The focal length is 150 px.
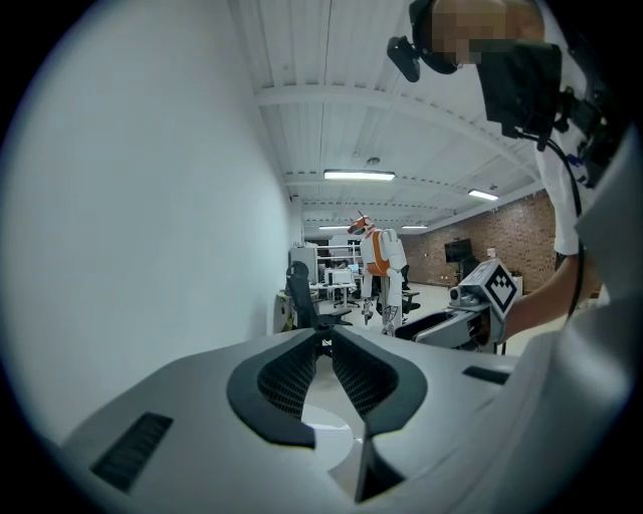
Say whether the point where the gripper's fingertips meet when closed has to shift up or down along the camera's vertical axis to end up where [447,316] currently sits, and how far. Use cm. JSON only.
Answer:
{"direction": "down", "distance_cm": 5.3}

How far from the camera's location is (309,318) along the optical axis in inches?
51.47

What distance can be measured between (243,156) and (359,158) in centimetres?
198.5

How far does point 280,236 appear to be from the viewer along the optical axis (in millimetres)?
2477

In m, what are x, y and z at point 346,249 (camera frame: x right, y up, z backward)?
(0.703, 0.107, -4.684)

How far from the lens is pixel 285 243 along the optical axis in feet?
9.41

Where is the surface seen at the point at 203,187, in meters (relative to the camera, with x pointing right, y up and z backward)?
(-0.628, 0.345, -0.637)

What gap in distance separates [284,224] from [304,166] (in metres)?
1.14

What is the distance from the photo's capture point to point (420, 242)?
490.8 cm

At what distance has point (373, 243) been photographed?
127.6 centimetres

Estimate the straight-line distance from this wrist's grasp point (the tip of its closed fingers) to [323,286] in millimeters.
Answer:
2267

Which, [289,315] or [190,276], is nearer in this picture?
[190,276]

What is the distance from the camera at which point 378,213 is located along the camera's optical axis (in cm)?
448.3

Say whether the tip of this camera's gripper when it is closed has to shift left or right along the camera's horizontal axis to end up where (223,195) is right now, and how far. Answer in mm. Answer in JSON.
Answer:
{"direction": "left", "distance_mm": 645}

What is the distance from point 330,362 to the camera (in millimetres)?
1394

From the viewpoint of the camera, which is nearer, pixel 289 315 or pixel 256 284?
pixel 256 284

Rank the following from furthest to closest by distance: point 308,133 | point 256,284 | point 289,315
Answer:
point 289,315 > point 308,133 > point 256,284

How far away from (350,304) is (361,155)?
3.44 meters

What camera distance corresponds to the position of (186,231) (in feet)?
1.77

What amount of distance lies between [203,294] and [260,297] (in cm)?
83.0

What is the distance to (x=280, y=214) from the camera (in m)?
2.50

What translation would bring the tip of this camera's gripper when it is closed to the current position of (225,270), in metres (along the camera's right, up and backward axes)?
(-0.627, -0.059, -0.751)

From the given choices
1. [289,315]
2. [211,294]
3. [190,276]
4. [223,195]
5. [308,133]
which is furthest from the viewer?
[289,315]

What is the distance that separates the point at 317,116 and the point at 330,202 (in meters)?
2.70

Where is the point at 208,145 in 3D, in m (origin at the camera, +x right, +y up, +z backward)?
(-0.638, 0.600, -0.615)

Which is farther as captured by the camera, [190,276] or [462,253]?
[462,253]

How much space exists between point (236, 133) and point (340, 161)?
1.93m
